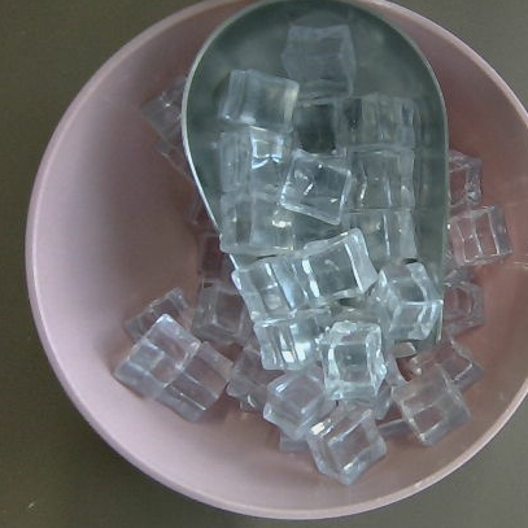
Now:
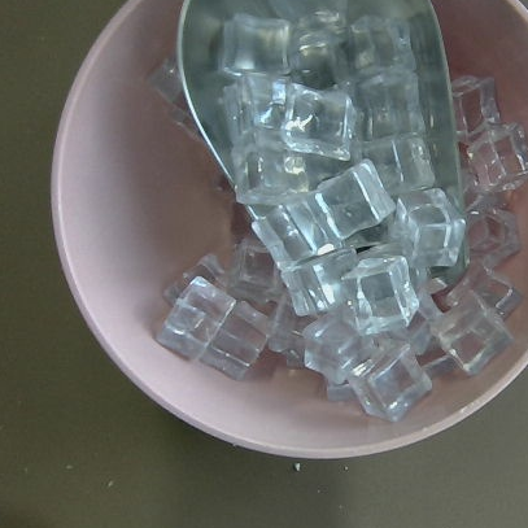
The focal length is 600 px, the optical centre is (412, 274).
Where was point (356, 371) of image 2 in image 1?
[314, 430]
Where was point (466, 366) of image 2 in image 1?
[422, 435]
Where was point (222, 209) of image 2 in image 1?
[195, 241]
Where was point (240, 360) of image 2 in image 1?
[196, 402]
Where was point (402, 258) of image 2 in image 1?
[377, 328]
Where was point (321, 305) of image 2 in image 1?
[290, 362]
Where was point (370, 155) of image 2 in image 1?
[359, 223]
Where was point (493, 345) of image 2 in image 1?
[450, 418]
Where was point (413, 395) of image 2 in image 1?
[367, 457]
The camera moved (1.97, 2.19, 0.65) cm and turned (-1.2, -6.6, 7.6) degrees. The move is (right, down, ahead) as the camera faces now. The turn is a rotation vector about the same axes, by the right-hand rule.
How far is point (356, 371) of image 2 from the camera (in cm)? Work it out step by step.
In image 1: (314, 430)
Lens distortion: small
With the camera's turn undone = (314, 430) rotated by (1.2, 6.6, -7.6) degrees = (404, 422)
Disparity in y = 422 − 371 = 51 px
Pixels from centre = 422 − 274 = 148 px
Depth = (focal length × move down − pixels from centre × move ahead) / disparity = (600 × 2.19 − 148 × 0.65) / 51 = (1314 − 96.2) / 51 = 1217.8 / 51 = 23.9 cm
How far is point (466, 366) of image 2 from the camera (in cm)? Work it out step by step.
In image 1: (422, 435)
Lens distortion: small
With the camera's turn undone = (422, 435) rotated by (1.2, 6.6, -7.6) degrees = (512, 416)
Disparity in y = 416 − 366 = 50 px
Pixels from centre = 416 − 274 = 142 px
Depth = (focal length × move down − pixels from centre × move ahead) / disparity = (600 × 2.19 − 142 × 0.65) / 50 = (1314 − 92.3) / 50 = 1221.7 / 50 = 24.4 cm
